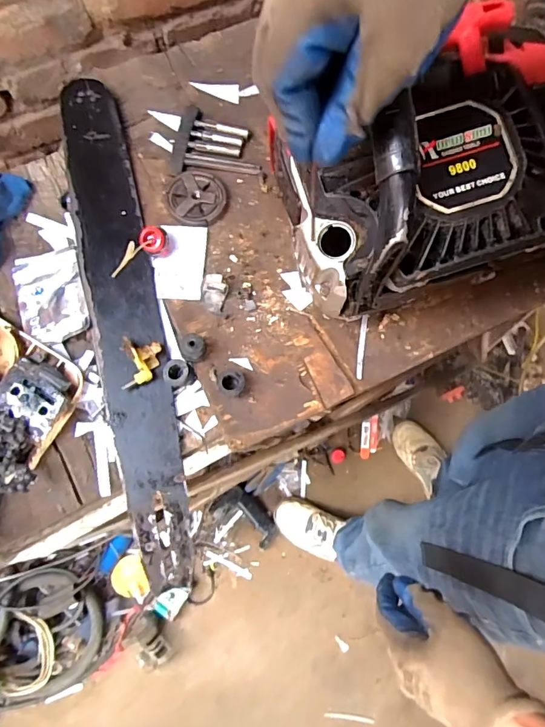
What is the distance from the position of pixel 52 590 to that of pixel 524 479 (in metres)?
1.04

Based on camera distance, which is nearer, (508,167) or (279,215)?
(508,167)

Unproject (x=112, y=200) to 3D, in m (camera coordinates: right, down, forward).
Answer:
(-0.168, -0.171, 0.477)

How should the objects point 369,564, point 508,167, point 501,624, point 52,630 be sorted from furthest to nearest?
point 52,630, point 369,564, point 501,624, point 508,167

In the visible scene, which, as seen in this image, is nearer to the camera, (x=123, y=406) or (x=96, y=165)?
(x=123, y=406)

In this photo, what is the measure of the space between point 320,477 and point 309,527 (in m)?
0.15

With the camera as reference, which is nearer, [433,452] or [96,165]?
[96,165]

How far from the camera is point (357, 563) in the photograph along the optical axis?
904 mm

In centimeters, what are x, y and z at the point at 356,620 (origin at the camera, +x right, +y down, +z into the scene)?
(20.7, 63.3, 112.2)

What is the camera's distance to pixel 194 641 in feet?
3.52

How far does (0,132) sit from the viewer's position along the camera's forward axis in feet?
2.36

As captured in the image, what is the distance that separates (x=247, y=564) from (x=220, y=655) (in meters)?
0.21

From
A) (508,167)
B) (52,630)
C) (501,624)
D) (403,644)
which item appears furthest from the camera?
(52,630)

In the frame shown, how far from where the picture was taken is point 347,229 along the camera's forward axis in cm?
34.2

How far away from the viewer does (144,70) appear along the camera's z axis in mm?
539

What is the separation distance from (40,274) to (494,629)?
0.62m

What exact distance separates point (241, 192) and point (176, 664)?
106.6 centimetres

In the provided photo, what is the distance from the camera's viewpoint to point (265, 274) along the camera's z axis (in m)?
0.47

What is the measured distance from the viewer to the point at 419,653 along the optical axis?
0.36 metres

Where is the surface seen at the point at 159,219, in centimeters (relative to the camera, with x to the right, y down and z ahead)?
(-12.2, -15.6, 49.0)

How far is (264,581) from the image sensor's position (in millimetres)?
1147

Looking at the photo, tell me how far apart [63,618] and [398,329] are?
108.3 centimetres

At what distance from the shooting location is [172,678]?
106.4 cm
